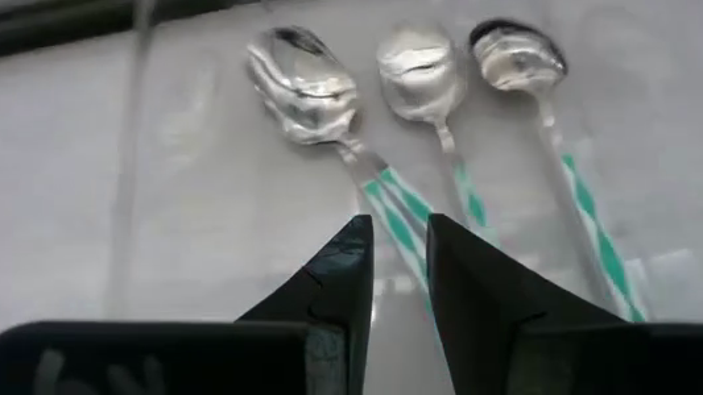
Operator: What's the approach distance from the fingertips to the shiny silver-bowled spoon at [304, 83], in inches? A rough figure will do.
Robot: About 4 inches.
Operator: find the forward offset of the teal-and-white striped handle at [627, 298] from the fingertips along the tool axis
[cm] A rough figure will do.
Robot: 3 centimetres along the approach axis.
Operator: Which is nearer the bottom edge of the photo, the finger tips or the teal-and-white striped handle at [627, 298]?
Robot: The teal-and-white striped handle at [627, 298] is closer to the bottom edge than the finger tips.
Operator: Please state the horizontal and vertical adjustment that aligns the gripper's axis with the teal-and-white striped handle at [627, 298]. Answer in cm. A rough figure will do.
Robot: Shift 9 centimetres right and 5 centimetres down.
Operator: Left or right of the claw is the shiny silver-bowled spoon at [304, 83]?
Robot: The answer is left.
